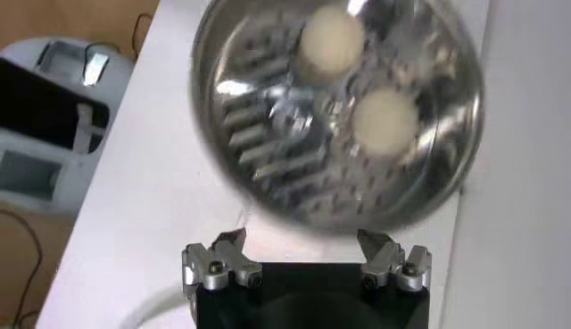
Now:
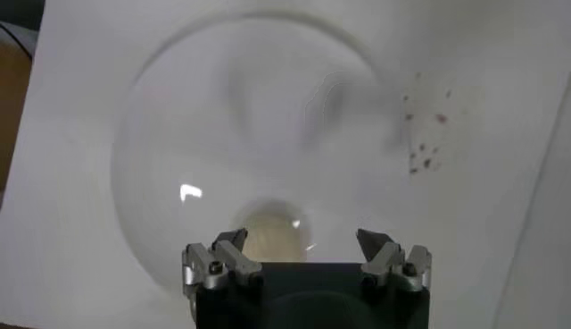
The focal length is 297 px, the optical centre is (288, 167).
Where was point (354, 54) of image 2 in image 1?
hidden
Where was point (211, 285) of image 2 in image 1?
on the gripper
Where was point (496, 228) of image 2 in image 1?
out of view
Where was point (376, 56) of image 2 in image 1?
hidden
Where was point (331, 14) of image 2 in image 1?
hidden
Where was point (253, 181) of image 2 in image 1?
out of view
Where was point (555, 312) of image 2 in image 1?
out of view
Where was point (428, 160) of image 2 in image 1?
out of view
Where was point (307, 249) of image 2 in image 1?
out of view
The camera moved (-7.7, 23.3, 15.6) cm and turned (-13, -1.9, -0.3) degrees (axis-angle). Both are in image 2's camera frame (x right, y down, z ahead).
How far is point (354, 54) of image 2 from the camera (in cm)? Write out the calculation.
In image 1: hidden, so can't triangulate
Depth ~ 31.3 cm
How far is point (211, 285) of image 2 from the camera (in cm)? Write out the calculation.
In image 1: it moves with the camera, so can't triangulate
Depth ~ 13.8 cm
